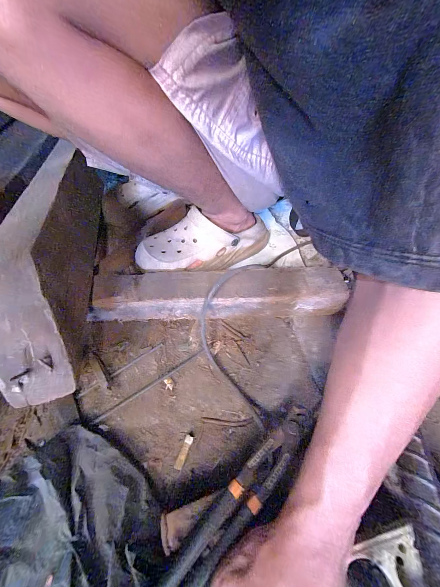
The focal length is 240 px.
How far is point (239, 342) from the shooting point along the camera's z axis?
1.272 ft

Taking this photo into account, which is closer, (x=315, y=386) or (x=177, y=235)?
(x=315, y=386)

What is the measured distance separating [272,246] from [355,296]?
38.2 centimetres

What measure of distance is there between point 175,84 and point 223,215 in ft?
0.768

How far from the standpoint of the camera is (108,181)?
1.912 ft

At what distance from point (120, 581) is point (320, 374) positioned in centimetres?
29.3

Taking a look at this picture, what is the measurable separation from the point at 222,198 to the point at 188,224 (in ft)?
0.363

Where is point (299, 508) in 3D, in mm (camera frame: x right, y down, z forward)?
(62, 166, 187)

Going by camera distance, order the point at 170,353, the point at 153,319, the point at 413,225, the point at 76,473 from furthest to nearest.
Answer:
the point at 153,319 → the point at 170,353 → the point at 76,473 → the point at 413,225

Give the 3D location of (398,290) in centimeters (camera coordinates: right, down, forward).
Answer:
(10.6, -0.2, 14.3)

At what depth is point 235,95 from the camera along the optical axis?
231 millimetres

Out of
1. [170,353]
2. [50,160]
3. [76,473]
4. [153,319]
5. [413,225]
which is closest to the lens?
[413,225]

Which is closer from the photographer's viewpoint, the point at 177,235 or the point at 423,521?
the point at 423,521

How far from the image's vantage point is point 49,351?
0.936 feet

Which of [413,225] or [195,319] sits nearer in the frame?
[413,225]

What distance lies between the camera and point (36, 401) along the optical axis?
0.936ft

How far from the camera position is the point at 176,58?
184 mm

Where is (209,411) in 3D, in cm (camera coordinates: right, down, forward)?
(-1.5, 16.0, 32.7)

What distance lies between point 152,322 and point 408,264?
14.83 inches

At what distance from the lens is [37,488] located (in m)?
0.252

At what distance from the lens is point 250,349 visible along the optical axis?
14.92 inches

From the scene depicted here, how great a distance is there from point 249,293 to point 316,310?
0.117 m

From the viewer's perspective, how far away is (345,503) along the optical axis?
6.85 inches
